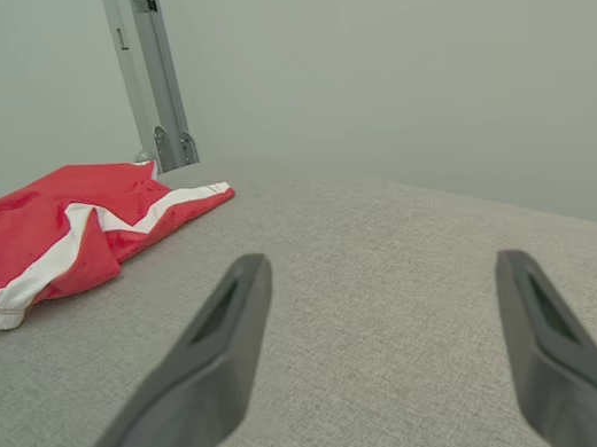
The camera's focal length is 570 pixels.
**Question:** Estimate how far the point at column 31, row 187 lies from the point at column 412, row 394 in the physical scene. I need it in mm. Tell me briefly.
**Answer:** I'd say 452 mm.

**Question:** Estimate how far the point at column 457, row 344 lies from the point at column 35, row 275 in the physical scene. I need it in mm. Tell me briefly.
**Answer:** I'd say 292 mm.

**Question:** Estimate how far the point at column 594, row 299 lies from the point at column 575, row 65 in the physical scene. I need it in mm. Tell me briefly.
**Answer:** I'd say 424 mm.

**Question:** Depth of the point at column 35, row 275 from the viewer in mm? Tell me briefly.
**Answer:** The camera is 415 mm from the point at column 35, row 275.

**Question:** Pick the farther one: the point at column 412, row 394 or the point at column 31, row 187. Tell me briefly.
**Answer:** The farther one is the point at column 31, row 187.

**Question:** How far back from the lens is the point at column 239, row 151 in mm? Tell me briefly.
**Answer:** Approximately 1134 mm.

